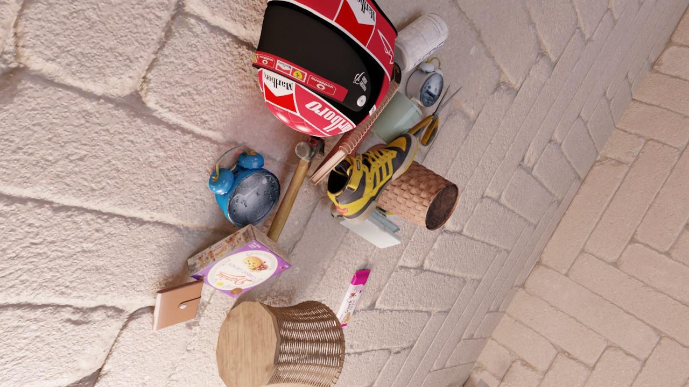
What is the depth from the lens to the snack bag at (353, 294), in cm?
142.5
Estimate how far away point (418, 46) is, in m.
1.01
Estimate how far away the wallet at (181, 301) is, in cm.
92.5
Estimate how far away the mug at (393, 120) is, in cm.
112.8
